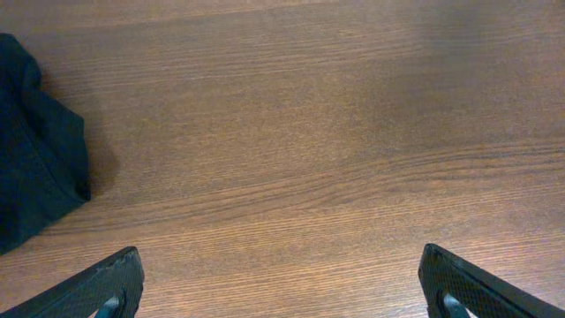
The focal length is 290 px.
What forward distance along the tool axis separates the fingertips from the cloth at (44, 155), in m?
Roughly 0.169 m ahead of the tips.

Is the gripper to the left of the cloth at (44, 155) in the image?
no

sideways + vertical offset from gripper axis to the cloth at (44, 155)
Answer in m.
Go 0.224 m to the left and 0.042 m down.

